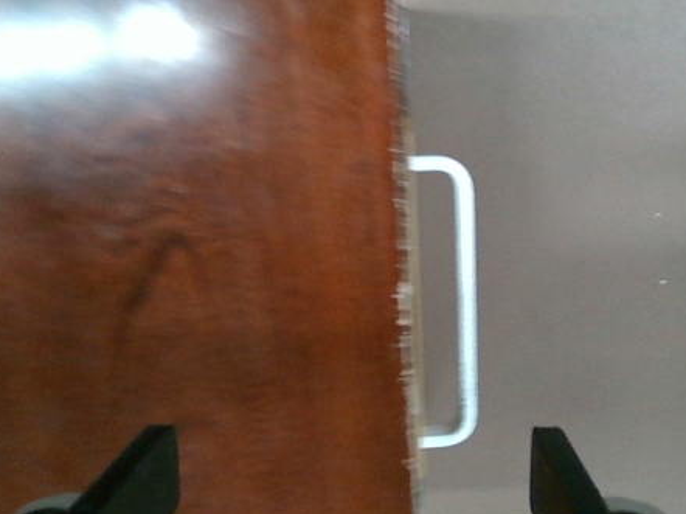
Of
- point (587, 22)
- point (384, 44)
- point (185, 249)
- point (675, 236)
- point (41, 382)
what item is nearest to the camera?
point (384, 44)

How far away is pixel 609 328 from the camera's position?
1.576 feet

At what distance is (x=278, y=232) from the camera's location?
0.863 feet

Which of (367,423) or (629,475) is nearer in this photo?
(367,423)

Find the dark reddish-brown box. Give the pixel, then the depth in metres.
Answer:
[140,255], 0.272 metres

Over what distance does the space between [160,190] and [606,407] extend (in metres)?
0.413

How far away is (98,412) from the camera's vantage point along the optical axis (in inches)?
11.66

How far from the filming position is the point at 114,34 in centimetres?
24.8

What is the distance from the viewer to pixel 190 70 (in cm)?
24.8

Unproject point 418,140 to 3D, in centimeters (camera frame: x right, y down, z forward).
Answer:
(5.8, -9.0, 45.6)

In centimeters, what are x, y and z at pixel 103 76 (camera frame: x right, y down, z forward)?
(-9.9, -7.5, 25.3)

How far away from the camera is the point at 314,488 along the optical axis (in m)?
0.296

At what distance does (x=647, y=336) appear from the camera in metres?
0.479

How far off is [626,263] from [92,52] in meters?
0.403

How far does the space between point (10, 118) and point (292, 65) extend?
4.84 inches

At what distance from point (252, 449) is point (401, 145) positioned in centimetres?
16.0

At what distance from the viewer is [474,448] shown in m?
0.521
